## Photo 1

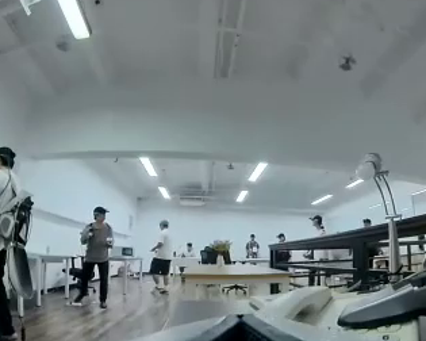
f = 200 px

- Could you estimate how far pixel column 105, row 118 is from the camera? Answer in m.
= 2.81
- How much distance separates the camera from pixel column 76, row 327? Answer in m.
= 1.68
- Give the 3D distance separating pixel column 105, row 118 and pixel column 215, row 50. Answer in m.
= 1.75
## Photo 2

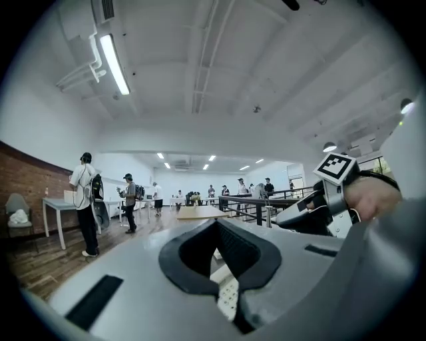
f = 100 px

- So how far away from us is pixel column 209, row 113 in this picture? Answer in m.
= 2.93
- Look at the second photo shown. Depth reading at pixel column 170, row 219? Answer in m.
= 3.80
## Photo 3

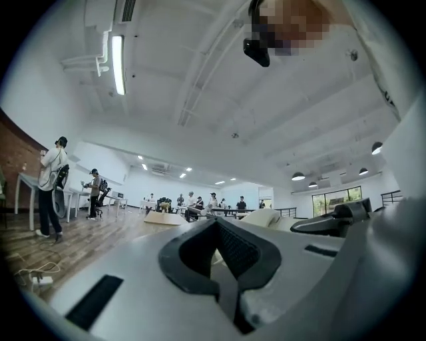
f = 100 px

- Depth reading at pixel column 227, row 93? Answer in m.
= 2.10
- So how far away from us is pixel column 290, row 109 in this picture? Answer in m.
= 2.17
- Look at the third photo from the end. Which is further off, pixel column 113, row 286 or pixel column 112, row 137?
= pixel column 113, row 286
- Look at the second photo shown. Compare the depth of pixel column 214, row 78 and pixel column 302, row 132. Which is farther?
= pixel column 302, row 132
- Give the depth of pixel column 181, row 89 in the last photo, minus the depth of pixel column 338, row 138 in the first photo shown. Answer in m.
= -1.05
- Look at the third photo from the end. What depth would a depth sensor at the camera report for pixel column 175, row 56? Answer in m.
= 2.85
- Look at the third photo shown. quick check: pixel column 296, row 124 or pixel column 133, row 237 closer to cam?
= pixel column 133, row 237
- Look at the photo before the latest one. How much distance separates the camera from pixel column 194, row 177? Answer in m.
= 5.73
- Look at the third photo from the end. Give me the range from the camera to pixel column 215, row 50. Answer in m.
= 2.64
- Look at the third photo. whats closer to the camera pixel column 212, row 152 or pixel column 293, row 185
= pixel column 212, row 152
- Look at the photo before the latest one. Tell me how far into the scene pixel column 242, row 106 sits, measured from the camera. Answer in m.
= 2.64
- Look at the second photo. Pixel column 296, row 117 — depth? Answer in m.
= 2.97
